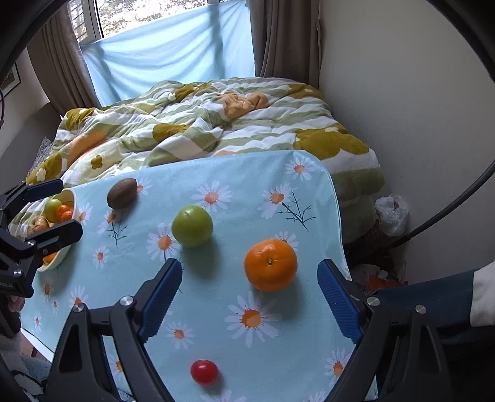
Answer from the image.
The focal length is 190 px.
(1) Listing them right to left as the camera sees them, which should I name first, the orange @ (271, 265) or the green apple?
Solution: the orange
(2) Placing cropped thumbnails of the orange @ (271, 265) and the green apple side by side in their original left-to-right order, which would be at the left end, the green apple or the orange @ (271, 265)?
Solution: the green apple
